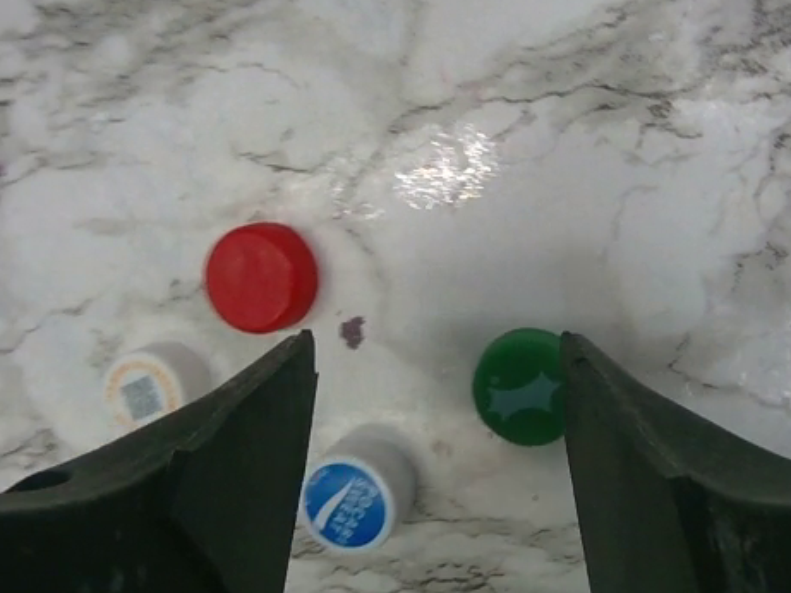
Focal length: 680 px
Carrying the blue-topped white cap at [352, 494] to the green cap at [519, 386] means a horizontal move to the right in the frame.
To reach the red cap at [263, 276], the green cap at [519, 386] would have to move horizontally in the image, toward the left.
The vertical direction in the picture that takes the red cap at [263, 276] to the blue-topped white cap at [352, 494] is down.
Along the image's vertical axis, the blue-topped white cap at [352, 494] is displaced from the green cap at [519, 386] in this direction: down.
